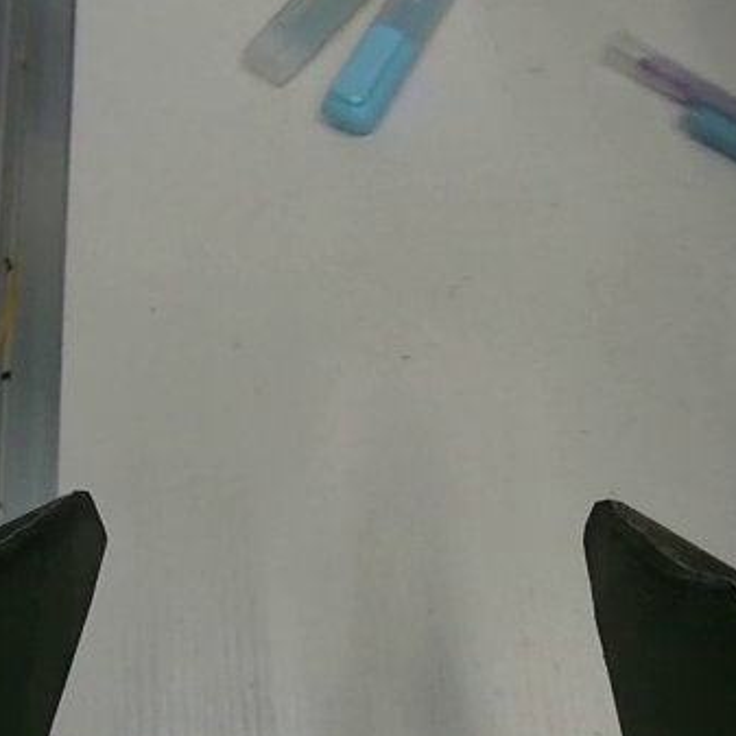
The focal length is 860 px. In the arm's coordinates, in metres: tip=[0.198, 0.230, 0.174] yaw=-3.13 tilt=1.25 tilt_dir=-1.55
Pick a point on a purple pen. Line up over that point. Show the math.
Purple pen: at (630, 57)
Going straight down, the gripper lands at: (367, 635)
Gap right in the picture ≈ 0.110 m
Gap up in the picture ≈ 0.243 m
Picture right, in the arm's axes = (cos(yaw), sin(yaw)) = (cos(-3.13), sin(-3.13)) = (-1.000, -0.012)
Picture up, in the arm's axes = (-sin(yaw), cos(yaw)) = (0.012, -1.000)
Move = gap right · picture right + gap up · picture up = 0.110 · (-1.000, -0.012) + 0.243 · (0.012, -1.000) = (-0.107, -0.244) m
New position = tip + move = (0.198, 0.230) + (-0.107, -0.244) = (0.091, -0.014) m
Distance to move = √((-0.107)² + (-0.244)²) = 0.266 m
Already lined up (within 0.02 m)? 0.266 ≥ 0.02, so no
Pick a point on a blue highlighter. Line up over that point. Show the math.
Blue highlighter: at (368, 84)
Going straight down, the gripper lands at: (367, 635)
Gap right in the picture ≈ -0.002 m
Gap up in the picture ≈ 0.218 m
Picture right, in the arm's axes = (cos(yaw), sin(yaw)) = (cos(-3.13), sin(-3.13)) = (-1.000, -0.012)
Picture up, in the arm's axes = (-sin(yaw), cos(yaw)) = (0.012, -1.000)
Move = gap right · picture right + gap up · picture up = -0.002 · (-1.000, -0.012) + 0.218 · (0.012, -1.000) = (0.005, -0.218) m
New position = tip + move = (0.198, 0.230) + (0.005, -0.218) = (0.203, 0.012) m
Distance to move = √(0.005² + (-0.218)²) = 0.218 m
Already lined up (within 0.02 m)? 0.218 ≥ 0.02, so no
